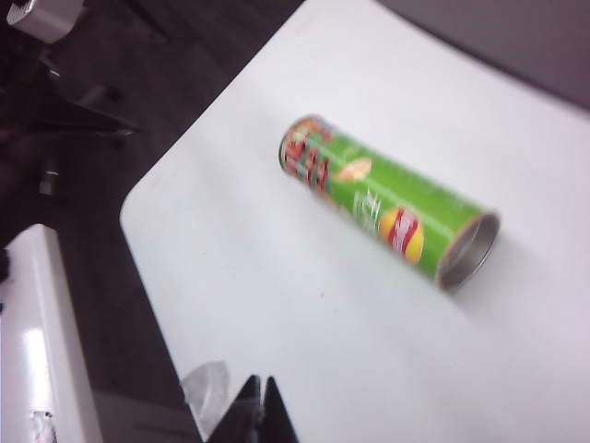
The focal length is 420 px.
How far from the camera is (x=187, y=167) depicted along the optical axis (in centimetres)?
59.5

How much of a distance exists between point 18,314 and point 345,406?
1.410 ft

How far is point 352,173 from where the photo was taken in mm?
356

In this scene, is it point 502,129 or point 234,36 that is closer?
point 502,129

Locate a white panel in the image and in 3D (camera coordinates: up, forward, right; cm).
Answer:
(37, 352), at (-14.9, 47.4, -29.7)

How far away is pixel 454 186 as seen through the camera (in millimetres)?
375

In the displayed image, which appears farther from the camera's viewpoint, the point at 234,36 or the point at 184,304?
the point at 234,36

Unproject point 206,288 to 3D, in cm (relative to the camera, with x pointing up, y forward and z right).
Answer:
(-7.8, 47.9, -10.7)

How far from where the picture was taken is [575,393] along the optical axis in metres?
0.274

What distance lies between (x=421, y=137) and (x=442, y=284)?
0.154m

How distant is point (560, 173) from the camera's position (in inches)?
13.12

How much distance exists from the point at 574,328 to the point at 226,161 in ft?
1.381

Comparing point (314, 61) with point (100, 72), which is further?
point (100, 72)

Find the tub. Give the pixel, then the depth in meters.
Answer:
(387, 198), 0.331 meters

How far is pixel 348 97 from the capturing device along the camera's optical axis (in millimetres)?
489

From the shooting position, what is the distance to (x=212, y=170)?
56.3cm

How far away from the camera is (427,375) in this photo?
1.061ft

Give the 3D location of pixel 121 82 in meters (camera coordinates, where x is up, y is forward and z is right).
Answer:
(0.767, 2.353, -1.000)

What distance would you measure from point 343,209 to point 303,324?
0.115 meters
